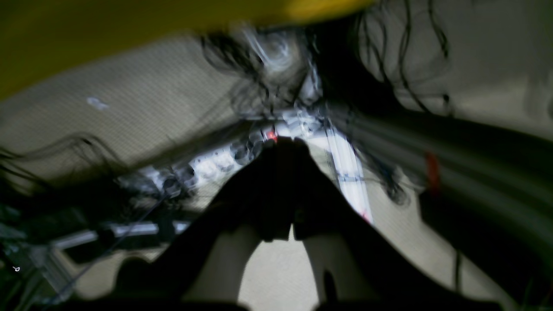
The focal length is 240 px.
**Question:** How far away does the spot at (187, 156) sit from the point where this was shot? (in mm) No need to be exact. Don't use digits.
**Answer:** Three hundred sixteen millimetres.

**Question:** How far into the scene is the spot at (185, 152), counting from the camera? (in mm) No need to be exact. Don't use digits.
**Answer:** Three hundred fourteen millimetres.

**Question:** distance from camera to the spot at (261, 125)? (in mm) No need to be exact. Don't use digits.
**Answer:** Three hundred fourteen millimetres.

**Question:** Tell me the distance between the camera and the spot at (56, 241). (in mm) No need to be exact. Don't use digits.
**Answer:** Three hundred twenty-two millimetres.

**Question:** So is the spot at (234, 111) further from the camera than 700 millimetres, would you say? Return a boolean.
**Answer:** False

